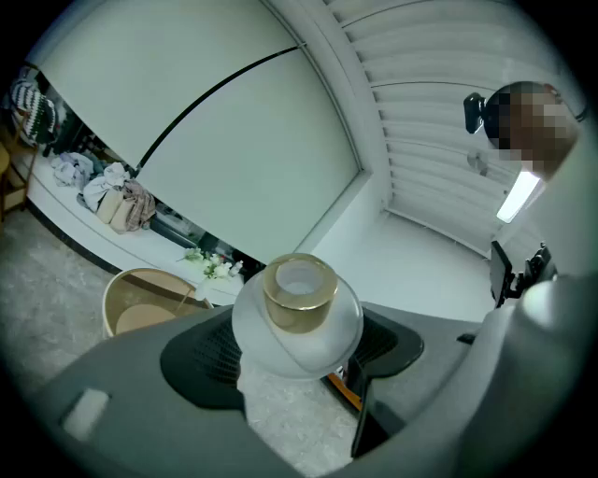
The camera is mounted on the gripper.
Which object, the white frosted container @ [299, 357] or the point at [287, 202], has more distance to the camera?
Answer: the point at [287, 202]
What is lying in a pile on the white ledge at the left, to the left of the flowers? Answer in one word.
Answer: Clothes
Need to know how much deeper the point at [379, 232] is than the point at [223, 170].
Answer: 4.5 ft
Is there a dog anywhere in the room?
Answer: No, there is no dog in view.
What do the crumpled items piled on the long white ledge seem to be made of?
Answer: Fabric or cloth
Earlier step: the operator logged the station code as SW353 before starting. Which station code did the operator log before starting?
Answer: The operator logged the station code SW353.
